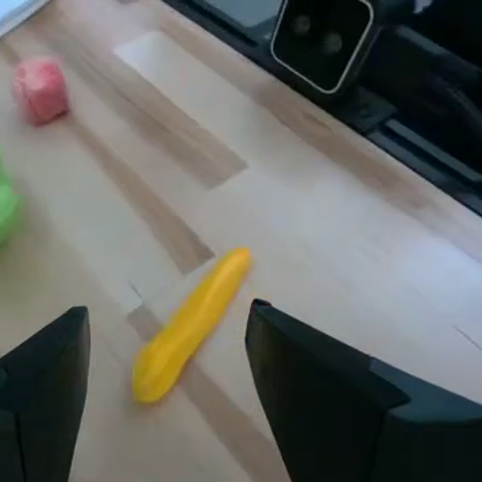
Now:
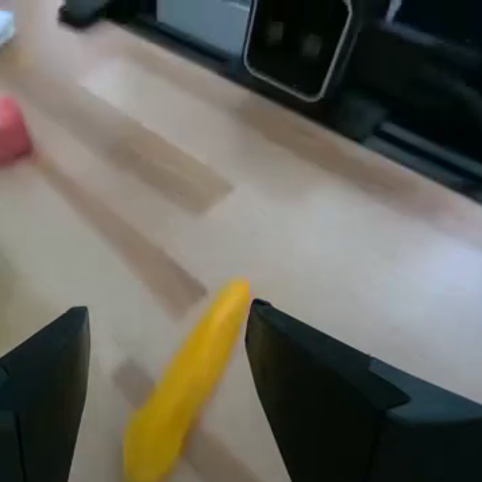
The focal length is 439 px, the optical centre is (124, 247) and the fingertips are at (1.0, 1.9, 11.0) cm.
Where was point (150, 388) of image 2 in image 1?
[159, 328]
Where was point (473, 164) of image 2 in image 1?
[462, 166]
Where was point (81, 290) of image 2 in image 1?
[104, 244]
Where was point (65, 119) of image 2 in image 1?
[99, 85]
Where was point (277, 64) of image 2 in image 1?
[300, 55]
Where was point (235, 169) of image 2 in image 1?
[250, 149]
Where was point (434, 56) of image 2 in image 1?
[440, 66]
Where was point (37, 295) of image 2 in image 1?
[67, 243]
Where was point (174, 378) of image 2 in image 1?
[179, 323]
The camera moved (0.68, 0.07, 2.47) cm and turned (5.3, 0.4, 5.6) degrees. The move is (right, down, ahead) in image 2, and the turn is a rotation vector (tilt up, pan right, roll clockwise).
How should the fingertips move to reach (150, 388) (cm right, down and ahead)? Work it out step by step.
Match in image 1: (159, 328)
Lens distortion: small
Without the rotation = (159, 328) rotated by (-5.3, -0.4, -5.6) degrees = (167, 367)
Disparity in y = 367 - 388 = -21 px
Pixels from centre = 367 - 247 = 120 px
Depth = (focal length * move down - pixels from centre * move ahead) / disparity = (439 * 0.07 - 120 * 2.47) / (-21) = (30.73 - 296.4) / (-21) = -265.67 / (-21) = 12.7 cm
Right of the camera = (x - centre x) * depth / focal length = (150 - 124) * 12.7 / 439 = 0.8 cm
Down from the camera = (y - centre y) * depth / focal length = (388 - 247) * 12.7 / 439 = 4.1 cm
From the fingertips = (right, down, depth) - fingertips = (0.8, 4.1, 12.7) - (1.0, 1.9, 11.0) = (-0.2, 2.2, 1.7) cm
Between the fingers? no
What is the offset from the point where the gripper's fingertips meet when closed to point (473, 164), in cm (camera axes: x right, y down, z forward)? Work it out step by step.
Match in image 1: (462, 166)
Lens distortion: small
Without the rotation = (462, 166) rotated by (-5.3, -0.4, -5.6) degrees = (444, 176)
Disparity in x = 444 - 473 = -29 px
Pixels from centre = 444 - 124 = 320 px
Depth = (focal length * move right - pixels from centre * move ahead) / disparity = (439 * 0.68 - 320 * 2.47) / (-29) = (298.52 - 790.4) / (-29) = -491.88 / (-29) = 17.0 cm
Right of the camera ~ 13.7 cm
Down from the camera ~ -3.3 cm
From the fingertips = (right, down, depth) - fingertips = (13.7, -3.3, 17.0) - (1.0, 1.9, 11.0) = (12.7, -5.2, 6.0) cm
Between the fingers? no
